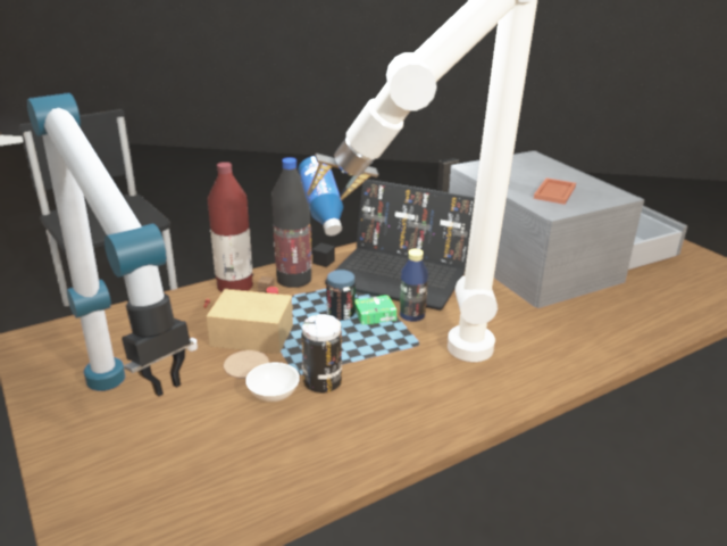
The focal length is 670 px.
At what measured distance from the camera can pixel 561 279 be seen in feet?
5.16

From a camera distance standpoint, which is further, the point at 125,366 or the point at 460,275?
the point at 460,275

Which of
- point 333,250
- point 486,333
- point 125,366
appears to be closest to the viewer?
point 125,366

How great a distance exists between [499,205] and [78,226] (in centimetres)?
73.9

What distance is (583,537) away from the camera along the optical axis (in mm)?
2010

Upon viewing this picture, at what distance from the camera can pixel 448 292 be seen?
5.290 feet

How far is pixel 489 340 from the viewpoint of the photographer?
4.585 feet

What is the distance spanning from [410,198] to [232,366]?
0.66m

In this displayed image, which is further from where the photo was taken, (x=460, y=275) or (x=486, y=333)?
(x=460, y=275)

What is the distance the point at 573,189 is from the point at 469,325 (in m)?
0.49

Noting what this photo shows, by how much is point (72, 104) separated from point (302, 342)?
56.0cm

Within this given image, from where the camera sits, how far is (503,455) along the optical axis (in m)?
2.31

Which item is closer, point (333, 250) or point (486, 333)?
point (486, 333)

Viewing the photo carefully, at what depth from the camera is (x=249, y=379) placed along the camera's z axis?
1.28 m

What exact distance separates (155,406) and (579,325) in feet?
3.03

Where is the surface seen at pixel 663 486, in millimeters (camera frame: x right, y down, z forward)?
(979, 694, 2192)

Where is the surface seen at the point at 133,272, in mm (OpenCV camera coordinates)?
(-295, -1, 862)

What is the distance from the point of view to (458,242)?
1707 mm

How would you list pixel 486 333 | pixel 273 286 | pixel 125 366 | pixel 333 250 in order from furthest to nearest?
1. pixel 333 250
2. pixel 273 286
3. pixel 486 333
4. pixel 125 366

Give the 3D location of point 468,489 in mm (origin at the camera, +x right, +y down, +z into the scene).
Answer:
(339, 698, 2168)

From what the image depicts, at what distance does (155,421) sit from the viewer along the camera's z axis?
48.01 inches

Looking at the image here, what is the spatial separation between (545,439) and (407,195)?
114.9cm

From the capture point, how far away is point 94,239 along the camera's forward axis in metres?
2.69
